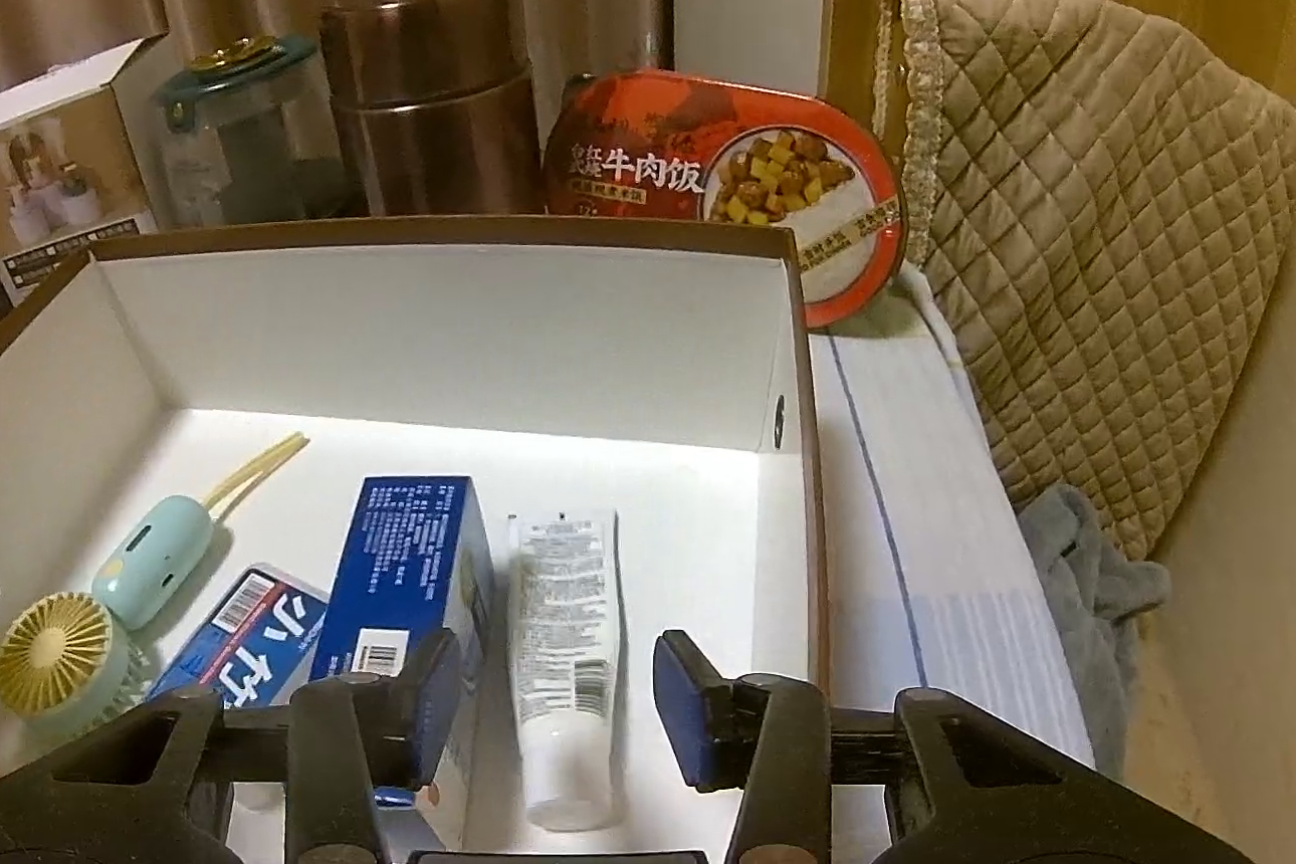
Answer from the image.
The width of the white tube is 0.037 m.
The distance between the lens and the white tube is 0.297 m.
